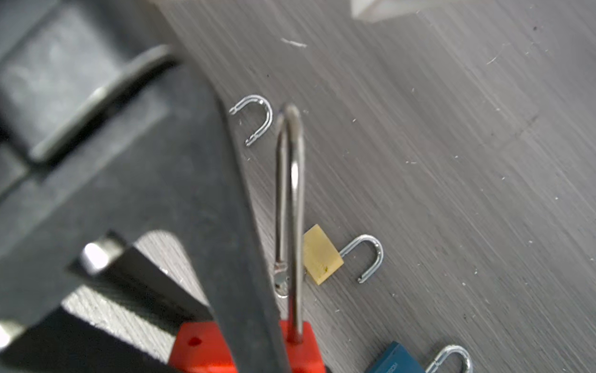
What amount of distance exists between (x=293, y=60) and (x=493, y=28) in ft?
0.665

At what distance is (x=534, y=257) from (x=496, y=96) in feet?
0.452

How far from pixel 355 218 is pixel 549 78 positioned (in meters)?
0.238

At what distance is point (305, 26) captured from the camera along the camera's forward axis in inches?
11.80

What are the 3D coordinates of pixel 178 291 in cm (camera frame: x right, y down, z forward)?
(-3.9, 3.1, 9.6)

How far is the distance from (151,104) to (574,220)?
0.383 meters

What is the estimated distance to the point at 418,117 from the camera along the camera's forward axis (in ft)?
1.006

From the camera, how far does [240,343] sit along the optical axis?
0.193 ft

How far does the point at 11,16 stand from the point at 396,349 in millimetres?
268

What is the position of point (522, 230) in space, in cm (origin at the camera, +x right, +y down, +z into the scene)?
(18.7, 3.6, 30.6)

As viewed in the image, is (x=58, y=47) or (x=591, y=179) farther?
(x=591, y=179)

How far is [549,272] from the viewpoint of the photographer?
0.994ft

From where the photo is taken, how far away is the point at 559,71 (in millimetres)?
355

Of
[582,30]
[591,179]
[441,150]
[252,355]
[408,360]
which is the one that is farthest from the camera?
[582,30]

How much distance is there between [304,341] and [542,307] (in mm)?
293

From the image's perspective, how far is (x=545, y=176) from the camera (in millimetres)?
324

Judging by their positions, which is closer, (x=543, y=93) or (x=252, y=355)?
(x=252, y=355)

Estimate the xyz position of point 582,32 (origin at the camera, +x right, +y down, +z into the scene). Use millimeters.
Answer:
(274, -141, 373)

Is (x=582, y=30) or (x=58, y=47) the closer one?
(x=58, y=47)

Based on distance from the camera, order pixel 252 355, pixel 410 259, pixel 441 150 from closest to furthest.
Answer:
pixel 252 355 → pixel 410 259 → pixel 441 150

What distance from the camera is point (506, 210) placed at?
0.306m

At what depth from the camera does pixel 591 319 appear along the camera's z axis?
302 millimetres

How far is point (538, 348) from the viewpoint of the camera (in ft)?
0.936
